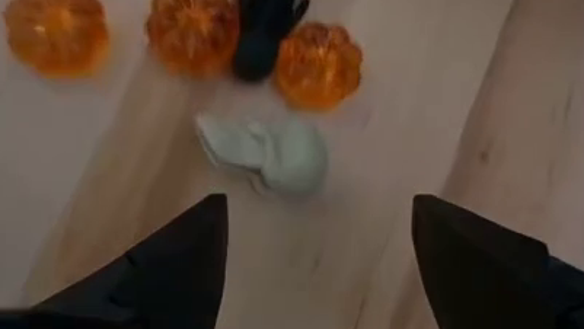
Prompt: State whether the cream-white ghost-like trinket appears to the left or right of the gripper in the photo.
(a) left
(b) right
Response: (a)

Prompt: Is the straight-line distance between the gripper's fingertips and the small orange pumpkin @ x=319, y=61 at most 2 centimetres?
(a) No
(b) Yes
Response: (a)

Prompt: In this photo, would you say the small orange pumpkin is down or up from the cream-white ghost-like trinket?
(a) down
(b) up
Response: (b)

